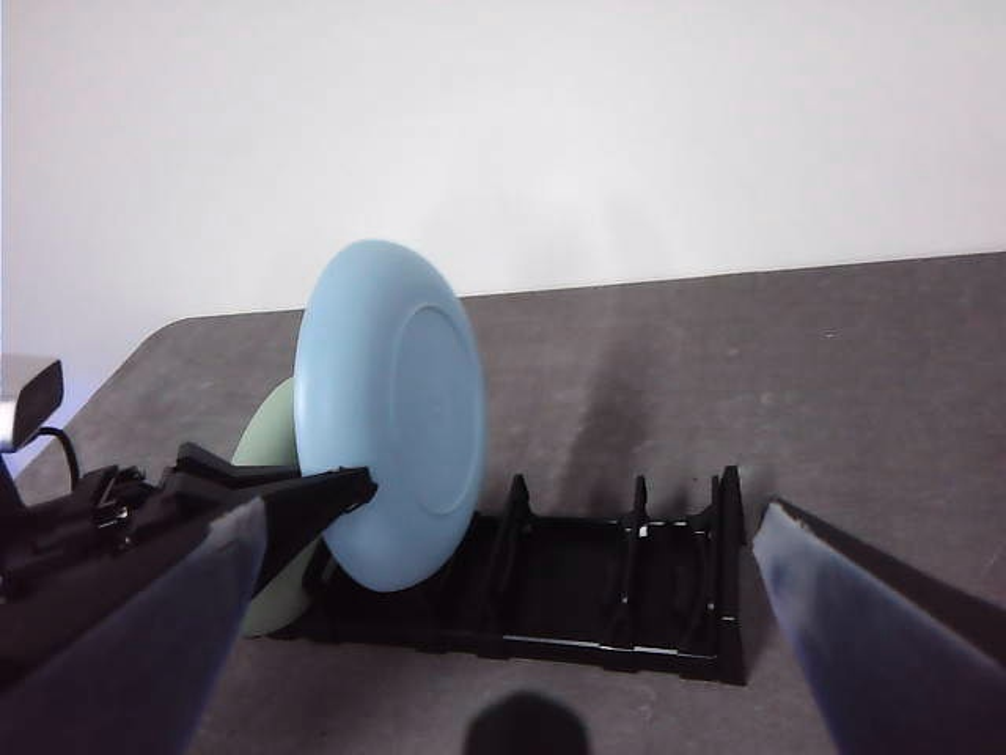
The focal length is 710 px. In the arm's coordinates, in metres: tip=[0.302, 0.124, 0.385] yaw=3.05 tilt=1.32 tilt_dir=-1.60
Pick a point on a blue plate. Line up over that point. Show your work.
Blue plate: pixel (395, 412)
Going straight down, the gripper lands: below the picture
Error right in the picture: about -0.097 m
Error up in the picture: about 0.208 m
Picture right, in the arm's axes = (cos(yaw), sin(yaw)) = (cos(3.05), sin(3.05)) = (-0.996, 0.091)
Picture up, in the arm's axes = (-sin(yaw), cos(yaw)) = (-0.091, -0.996)
Move = error right * picture right + error up * picture up = -0.097 * (-0.996, 0.091) + 0.208 * (-0.091, -0.996) = (0.078, -0.216) m
New position = tip + move = (0.302, 0.124) + (0.078, -0.216) = (0.380, -0.092) m
Distance to move = sqrt(0.078^2 + (-0.216)^2) = 0.230 m
Lined up before the move (within 0.02 m)? 0.230 >= 0.02, so no
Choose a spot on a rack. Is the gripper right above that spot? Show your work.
Rack: pixel (629, 604)
Going straight down, the gripper lands: below the picture
Error right in the picture: about 0.007 m
Error up in the picture: about 0.197 m
Picture right, in the arm's axes = (cos(yaw), sin(yaw)) = (cos(3.05), sin(3.05)) = (-0.996, 0.091)
Picture up, in the arm's axes = (-sin(yaw), cos(yaw)) = (-0.091, -0.996)
Move = error right * picture right + error up * picture up = 0.007 * (-0.996, 0.091) + 0.197 * (-0.091, -0.996) = (-0.025, -0.196) m
New position = tip + move = (0.302, 0.124) + (-0.025, -0.196) = (0.277, -0.072) m
Distance to move = sqrt((-0.025)^2 + (-0.196)^2) = 0.198 m
Lined up (within 0.02 m)? 0.198 >= 0.02, so no
